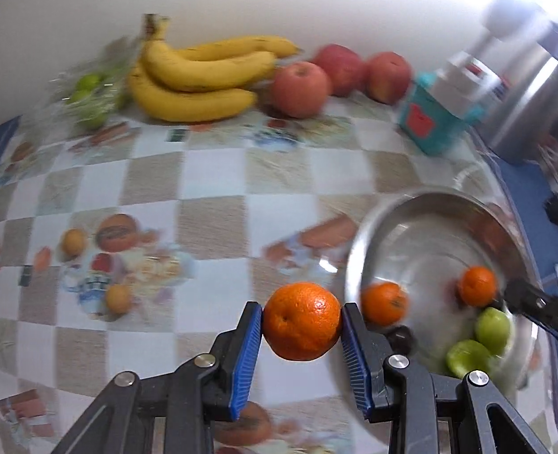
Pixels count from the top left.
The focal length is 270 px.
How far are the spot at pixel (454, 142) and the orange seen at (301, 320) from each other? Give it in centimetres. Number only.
34.0
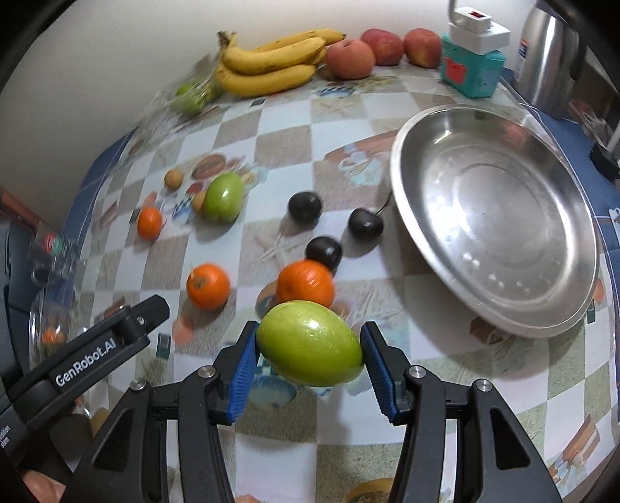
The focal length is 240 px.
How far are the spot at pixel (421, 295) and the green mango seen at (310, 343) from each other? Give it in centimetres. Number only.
10.3
